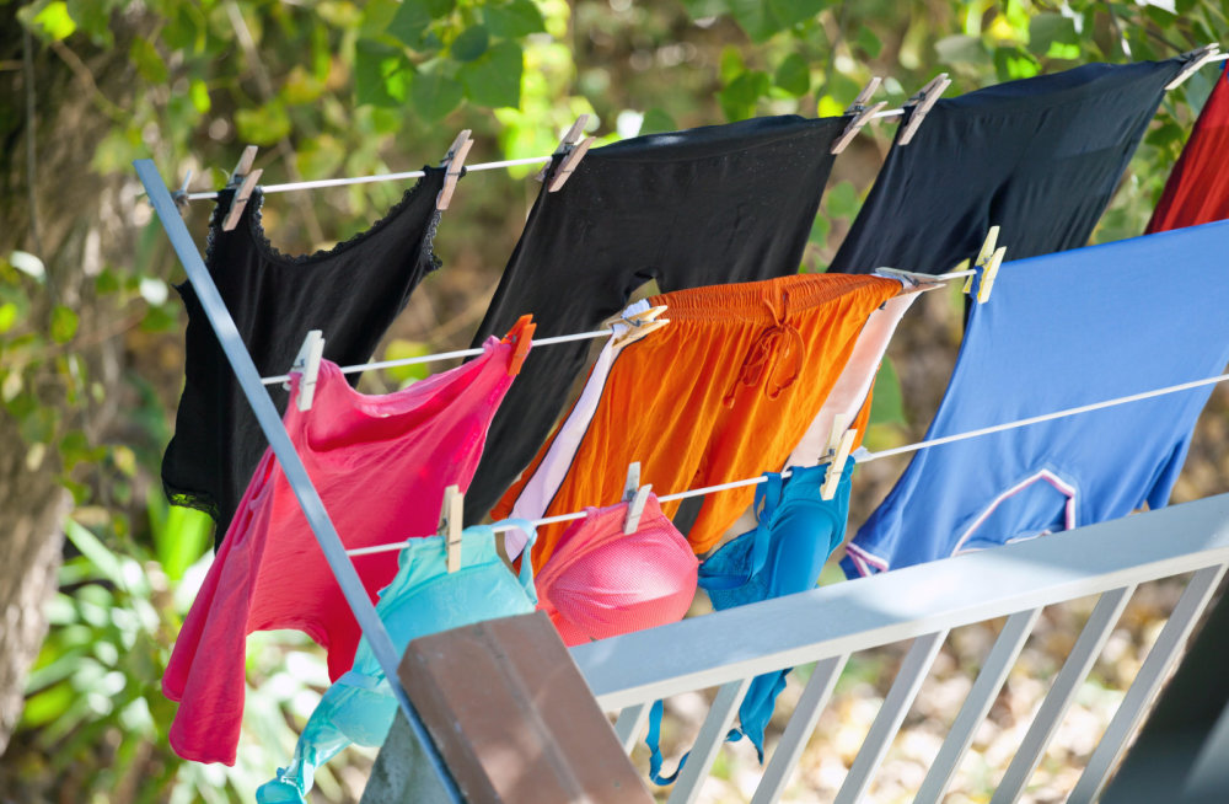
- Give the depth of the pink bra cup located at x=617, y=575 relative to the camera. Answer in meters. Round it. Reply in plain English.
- It's 1.6 meters away.
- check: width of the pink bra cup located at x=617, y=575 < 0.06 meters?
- No
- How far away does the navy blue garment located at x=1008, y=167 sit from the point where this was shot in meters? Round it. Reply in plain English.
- I'd say 1.7 meters.
